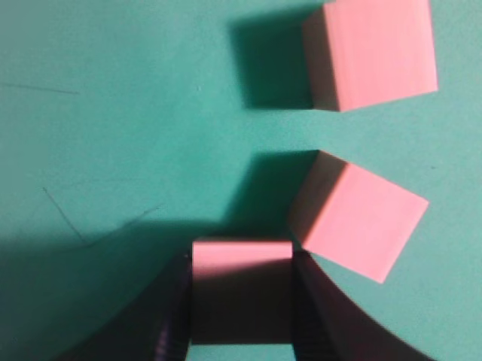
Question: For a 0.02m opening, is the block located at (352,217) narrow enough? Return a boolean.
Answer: false

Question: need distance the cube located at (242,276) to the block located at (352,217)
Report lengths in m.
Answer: Around 0.038m.

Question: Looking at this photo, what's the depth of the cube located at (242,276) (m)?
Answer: Looks like 0.109m.

